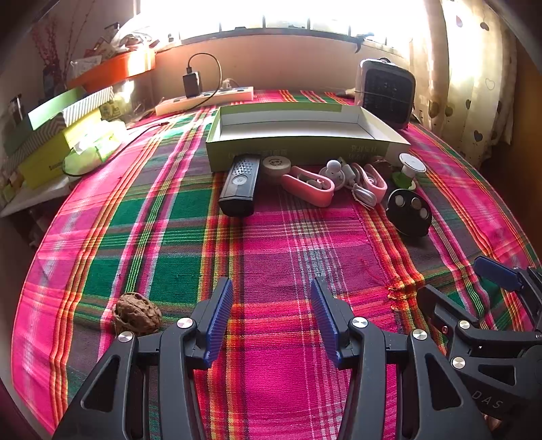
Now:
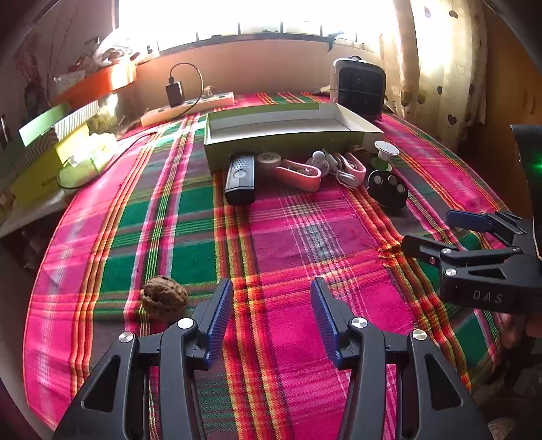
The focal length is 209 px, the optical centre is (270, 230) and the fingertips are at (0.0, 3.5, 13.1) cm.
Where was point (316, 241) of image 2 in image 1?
[316, 271]
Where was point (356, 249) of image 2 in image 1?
[362, 285]
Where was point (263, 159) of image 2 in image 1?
[270, 164]
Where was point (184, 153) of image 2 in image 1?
[190, 149]
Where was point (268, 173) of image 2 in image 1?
[274, 181]
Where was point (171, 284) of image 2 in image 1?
[143, 306]
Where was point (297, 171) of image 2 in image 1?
[307, 181]
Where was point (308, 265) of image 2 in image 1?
[302, 300]
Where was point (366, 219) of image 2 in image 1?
[380, 248]
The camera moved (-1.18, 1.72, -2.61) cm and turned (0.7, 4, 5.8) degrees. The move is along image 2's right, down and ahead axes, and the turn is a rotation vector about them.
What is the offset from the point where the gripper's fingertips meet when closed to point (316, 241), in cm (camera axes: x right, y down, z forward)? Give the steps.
In image 1: (316, 271)
Lens distortion: small
With the camera's turn undone = (316, 271) rotated by (-0.7, -4, -5.8) degrees = (305, 269)
Parallax in y = 269 - 241 = 28 px
Pixels from centre = 269 - 230 = 39 px
Depth = (focal length * move down - pixels from centre * move ahead) / parallax = (209 * 1.72 - 39 * (-2.61)) / 28 = (359.48 - (-101.79)) / 28 = 461.27 / 28 = 16.5 cm
Right of the camera = (x - centre x) * depth / focal length = (316 - 270) * 16.5 / 209 = 3.6 cm
Down from the camera = (y - centre y) * depth / focal length = (241 - 230) * 16.5 / 209 = 0.9 cm
From the fingertips = (right, down, depth) - fingertips = (3.6, 0.9, 16.5) - (0.0, 3.5, 13.1) = (3.6, -2.6, 3.4) cm
If I closed now, would that point be between the fingertips? no
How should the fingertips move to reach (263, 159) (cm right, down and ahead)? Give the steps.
In image 1: (270, 164)
Lens distortion: small
With the camera's turn undone = (270, 164) rotated by (-0.7, -4, -5.8) degrees = (249, 168)
Parallax in x = 249 - 263 = -14 px
Pixels from centre = 249 - 270 = -21 px
Depth = (focal length * move right - pixels from centre * move ahead) / parallax = (209 * (-1.18) - (-21) * (-2.61)) / (-14) = (-246.62 - 54.81) / (-14) = -301.43 / (-14) = 21.5 cm
Right of the camera ≈ -0.8 cm
Down from the camera ≈ -7.6 cm
From the fingertips = (right, down, depth) - fingertips = (-0.8, -7.6, 21.5) - (0.0, 3.5, 13.1) = (-0.8, -11.1, 8.4) cm
If I closed now, would that point be between the fingertips? no
